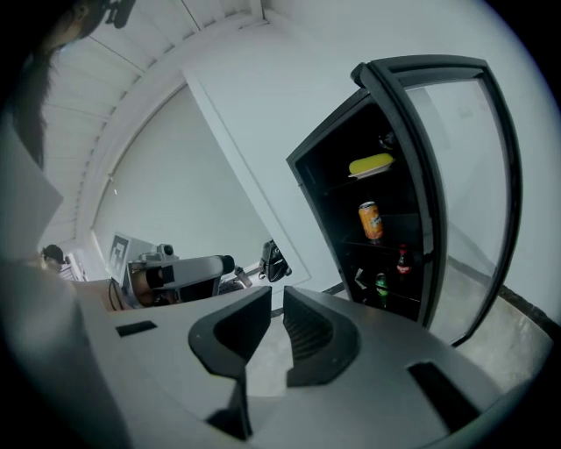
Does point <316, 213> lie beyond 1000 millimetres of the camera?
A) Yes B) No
B
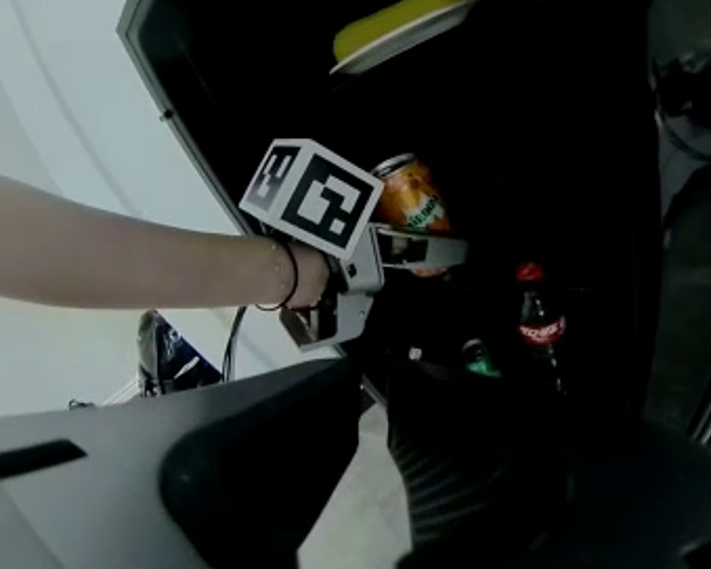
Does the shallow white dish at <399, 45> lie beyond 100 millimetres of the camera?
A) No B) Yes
B
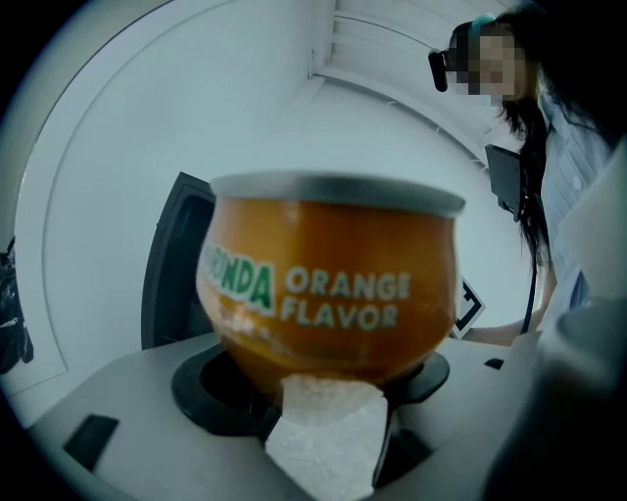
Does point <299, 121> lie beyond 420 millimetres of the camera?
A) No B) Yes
B
